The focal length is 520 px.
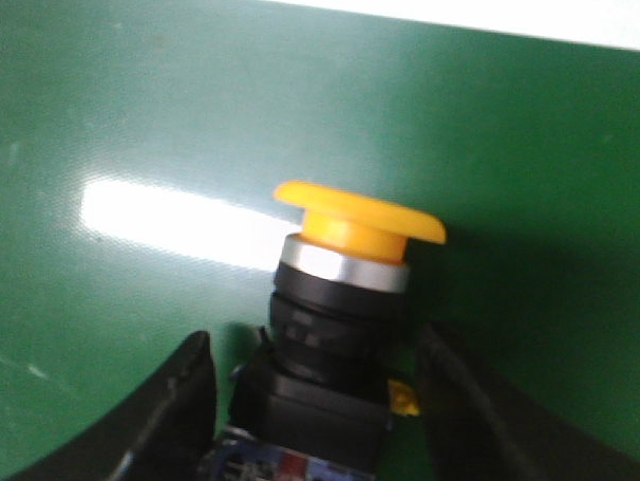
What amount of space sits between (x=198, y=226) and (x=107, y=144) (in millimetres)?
34

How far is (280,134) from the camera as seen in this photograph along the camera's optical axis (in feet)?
0.450

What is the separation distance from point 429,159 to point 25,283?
0.374 feet

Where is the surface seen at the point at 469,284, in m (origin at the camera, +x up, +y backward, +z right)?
(-0.011, -0.132, 0.038)

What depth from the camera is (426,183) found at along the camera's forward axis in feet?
0.438

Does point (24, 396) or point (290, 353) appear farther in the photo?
point (24, 396)

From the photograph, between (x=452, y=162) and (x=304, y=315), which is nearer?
(x=304, y=315)

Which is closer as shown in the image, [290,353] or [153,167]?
[290,353]

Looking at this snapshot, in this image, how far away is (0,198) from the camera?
0.144 meters

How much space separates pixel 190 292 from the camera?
139 mm

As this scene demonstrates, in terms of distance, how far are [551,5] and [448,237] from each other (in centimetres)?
6.7

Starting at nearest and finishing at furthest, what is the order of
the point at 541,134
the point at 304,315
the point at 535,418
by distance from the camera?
1. the point at 535,418
2. the point at 304,315
3. the point at 541,134

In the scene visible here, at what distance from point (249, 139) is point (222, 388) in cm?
6.6

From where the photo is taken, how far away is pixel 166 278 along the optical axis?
140 millimetres

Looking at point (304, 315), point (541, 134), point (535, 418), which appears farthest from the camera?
point (541, 134)

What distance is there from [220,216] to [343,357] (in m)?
0.056

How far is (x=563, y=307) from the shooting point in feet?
0.428

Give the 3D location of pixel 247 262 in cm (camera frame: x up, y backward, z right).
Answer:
(-0.6, -13.8, -1.9)

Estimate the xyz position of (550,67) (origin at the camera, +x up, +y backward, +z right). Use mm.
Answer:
(43, -131, 58)

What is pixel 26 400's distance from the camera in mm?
142

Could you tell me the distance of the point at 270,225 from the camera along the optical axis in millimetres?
137

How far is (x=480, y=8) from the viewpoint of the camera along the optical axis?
0.451ft

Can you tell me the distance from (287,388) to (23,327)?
8.7 cm
